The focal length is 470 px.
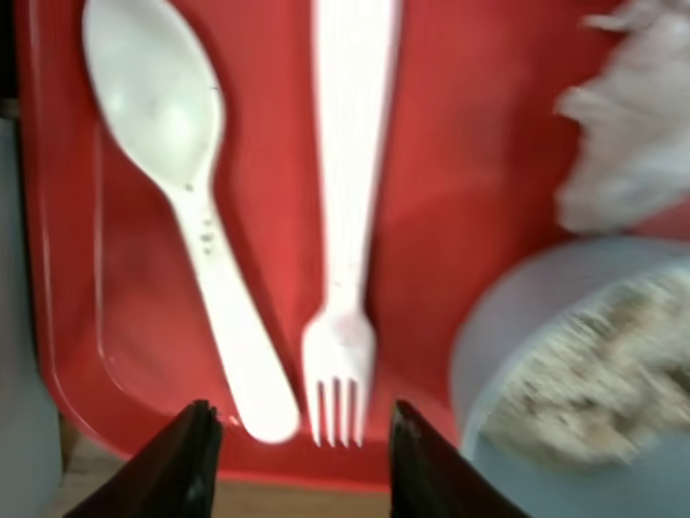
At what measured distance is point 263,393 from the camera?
0.579 feet

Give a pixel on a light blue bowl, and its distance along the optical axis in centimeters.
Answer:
[490, 346], 15.0 centimeters

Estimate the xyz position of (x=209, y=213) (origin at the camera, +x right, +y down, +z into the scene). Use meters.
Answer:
(-0.044, -0.014, 0.146)

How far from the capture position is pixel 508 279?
0.559ft

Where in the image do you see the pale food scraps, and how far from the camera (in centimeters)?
(605, 361), 16.5 centimeters

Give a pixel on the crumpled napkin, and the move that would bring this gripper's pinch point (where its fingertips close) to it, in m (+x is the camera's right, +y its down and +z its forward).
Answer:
(677,131), offset (0.099, -0.068, 0.039)

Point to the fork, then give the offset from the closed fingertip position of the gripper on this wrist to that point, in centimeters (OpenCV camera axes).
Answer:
[347, 189], offset (1.0, -5.6, 5.5)

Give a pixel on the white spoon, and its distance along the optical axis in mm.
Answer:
[181, 189], 142 mm

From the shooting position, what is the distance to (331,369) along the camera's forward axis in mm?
174

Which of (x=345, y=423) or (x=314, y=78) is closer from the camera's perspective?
(x=314, y=78)

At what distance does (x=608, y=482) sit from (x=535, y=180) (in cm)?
12.0

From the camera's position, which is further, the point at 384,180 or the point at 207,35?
the point at 384,180

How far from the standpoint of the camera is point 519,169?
0.16 m

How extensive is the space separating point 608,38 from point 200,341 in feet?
0.54

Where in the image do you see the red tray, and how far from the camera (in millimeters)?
(447, 259), 166 millimeters

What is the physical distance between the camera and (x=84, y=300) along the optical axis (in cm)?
15.0

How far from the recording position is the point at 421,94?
14.3cm

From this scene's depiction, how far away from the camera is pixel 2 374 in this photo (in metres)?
0.13

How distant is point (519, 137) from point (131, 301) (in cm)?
14.0

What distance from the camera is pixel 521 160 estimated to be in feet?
0.51

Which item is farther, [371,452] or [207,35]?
[371,452]

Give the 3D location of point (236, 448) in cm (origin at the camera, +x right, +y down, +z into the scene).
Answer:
(-4.3, 7.5, 18.1)

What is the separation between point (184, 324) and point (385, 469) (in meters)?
0.10
